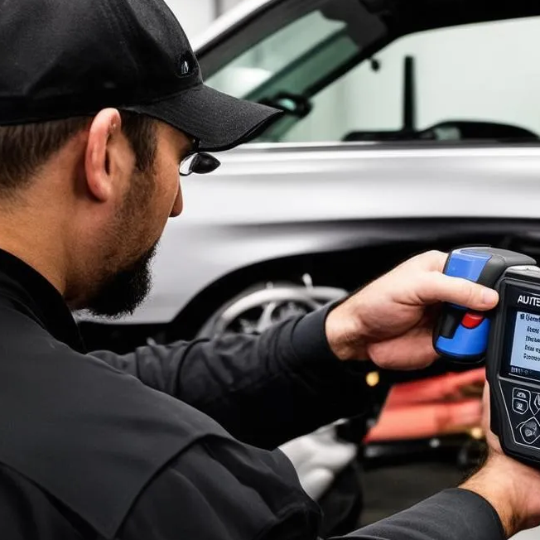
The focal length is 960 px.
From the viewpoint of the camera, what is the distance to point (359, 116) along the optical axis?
6.62 meters

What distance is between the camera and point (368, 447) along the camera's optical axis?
8.54 feet

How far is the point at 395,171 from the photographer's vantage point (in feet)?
6.23

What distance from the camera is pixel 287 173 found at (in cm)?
215

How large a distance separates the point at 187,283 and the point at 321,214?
18.3 inches

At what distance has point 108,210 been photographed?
93 centimetres

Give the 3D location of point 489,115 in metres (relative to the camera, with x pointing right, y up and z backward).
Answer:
(1.81, 1.27, -7.84)

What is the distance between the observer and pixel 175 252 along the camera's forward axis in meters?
2.35

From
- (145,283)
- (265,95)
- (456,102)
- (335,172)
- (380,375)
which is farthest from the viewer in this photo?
(456,102)

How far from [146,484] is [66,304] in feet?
0.99

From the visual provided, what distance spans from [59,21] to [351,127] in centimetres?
552

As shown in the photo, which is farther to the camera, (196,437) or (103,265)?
(103,265)

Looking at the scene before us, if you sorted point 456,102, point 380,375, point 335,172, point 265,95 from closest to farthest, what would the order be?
point 380,375, point 335,172, point 265,95, point 456,102

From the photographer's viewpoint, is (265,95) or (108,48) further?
(265,95)

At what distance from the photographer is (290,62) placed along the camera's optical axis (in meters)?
2.43

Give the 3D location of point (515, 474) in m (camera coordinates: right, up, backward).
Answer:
(0.26, -0.22, -1.01)

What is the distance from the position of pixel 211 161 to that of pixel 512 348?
45 cm

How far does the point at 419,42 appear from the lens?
2903 mm

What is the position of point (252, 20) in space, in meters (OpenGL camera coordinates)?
(-0.04, 0.59, -2.28)

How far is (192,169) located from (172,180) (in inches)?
9.0

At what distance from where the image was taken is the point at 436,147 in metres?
1.88

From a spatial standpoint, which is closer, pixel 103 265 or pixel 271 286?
pixel 103 265

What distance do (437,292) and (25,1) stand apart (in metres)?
0.53
